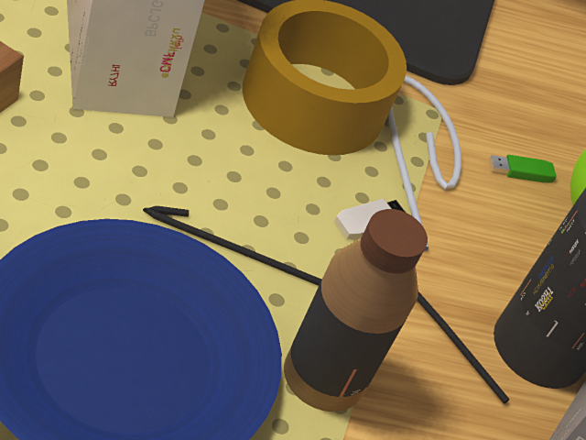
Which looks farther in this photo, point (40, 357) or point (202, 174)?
point (202, 174)

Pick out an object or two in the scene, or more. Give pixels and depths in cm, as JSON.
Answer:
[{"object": "plate", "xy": [132, 337], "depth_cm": 62.4}]

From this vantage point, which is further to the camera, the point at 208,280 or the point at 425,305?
the point at 425,305

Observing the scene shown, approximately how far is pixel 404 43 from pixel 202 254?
28.1cm

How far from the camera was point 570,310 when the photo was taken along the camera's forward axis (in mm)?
639

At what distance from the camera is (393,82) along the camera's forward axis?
2.482ft

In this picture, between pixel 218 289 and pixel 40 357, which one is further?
pixel 218 289

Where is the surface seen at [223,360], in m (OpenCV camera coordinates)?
(-0.037, 0.076, 0.626)

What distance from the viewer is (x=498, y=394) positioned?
668mm

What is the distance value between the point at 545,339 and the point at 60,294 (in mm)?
272

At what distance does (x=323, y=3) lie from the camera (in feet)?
2.60

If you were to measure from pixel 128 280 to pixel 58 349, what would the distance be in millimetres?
61

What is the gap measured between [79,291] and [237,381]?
0.10 m

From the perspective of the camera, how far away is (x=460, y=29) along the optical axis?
0.88 m

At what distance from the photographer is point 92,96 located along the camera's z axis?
724 millimetres

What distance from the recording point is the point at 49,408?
1.902ft

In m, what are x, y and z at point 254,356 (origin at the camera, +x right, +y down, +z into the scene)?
(-0.021, 0.073, 0.624)

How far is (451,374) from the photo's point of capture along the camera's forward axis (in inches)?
26.54
